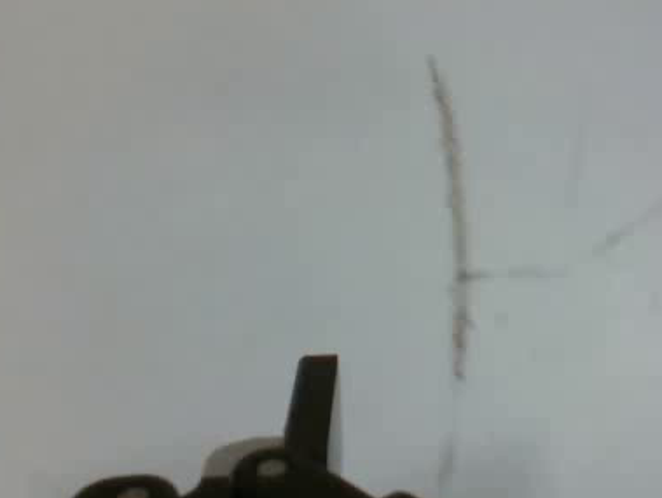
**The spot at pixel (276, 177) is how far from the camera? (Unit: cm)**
Roughly 32.1 centimeters.

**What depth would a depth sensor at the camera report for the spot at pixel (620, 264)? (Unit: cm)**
Roughly 31.1 centimeters.

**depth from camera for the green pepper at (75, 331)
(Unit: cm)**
Not in view.

